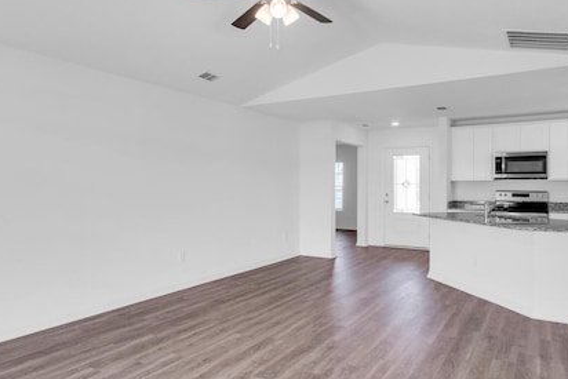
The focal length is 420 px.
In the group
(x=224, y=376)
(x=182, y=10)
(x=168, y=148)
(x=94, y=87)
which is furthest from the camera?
(x=168, y=148)

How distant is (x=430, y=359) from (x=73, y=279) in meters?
3.37

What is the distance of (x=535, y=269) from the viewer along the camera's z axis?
424cm

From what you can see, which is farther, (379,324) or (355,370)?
(379,324)

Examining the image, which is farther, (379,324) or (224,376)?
(379,324)

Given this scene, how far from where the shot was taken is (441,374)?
9.98ft

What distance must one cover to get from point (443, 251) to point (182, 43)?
4.26 meters

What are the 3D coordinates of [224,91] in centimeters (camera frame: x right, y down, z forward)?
(-80, -129, 561)

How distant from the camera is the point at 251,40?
4359 millimetres

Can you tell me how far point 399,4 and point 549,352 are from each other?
3.09m

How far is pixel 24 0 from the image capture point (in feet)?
10.1

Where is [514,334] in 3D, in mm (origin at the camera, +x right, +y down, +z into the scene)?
(2074, 1302, 3851)

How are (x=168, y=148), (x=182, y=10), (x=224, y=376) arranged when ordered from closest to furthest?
1. (x=224, y=376)
2. (x=182, y=10)
3. (x=168, y=148)

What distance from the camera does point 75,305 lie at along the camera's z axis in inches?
166

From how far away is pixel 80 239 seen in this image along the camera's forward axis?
4.26 metres

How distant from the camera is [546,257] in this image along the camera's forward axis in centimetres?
419

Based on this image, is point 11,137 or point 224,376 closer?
point 224,376

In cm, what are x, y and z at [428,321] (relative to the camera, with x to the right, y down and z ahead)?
(141, 130, 420)

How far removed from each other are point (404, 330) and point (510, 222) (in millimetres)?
1871

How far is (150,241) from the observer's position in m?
5.01

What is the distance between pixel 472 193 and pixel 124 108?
6.02 metres

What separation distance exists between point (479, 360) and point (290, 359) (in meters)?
1.45

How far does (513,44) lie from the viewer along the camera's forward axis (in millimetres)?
4008
